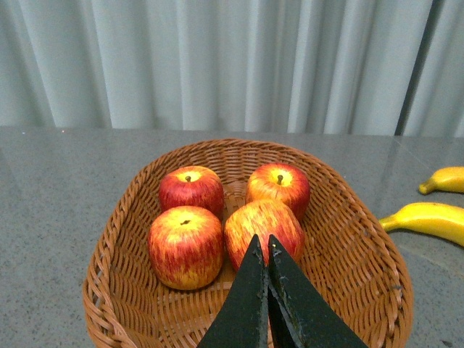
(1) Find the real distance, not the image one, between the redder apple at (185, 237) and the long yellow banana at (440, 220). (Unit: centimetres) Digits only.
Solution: 29.4
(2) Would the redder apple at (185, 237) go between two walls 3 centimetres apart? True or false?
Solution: False
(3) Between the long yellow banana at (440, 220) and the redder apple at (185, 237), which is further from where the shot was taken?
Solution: long yellow banana
